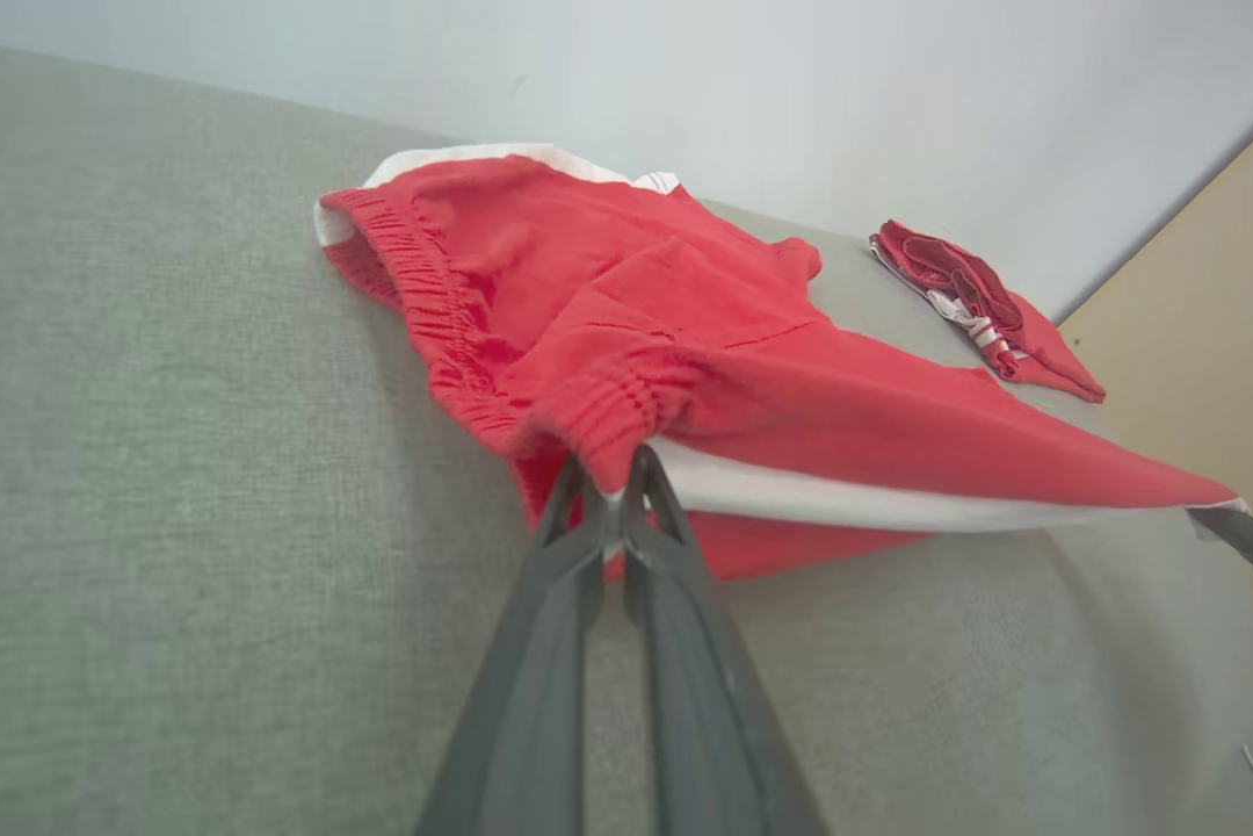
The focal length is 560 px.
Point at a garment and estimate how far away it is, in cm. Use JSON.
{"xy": [1021, 344], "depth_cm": 41.8}
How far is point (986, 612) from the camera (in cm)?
23.4
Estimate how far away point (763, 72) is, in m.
0.589
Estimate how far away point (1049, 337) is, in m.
0.459
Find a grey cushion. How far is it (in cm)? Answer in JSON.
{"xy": [186, 524], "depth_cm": 13.5}
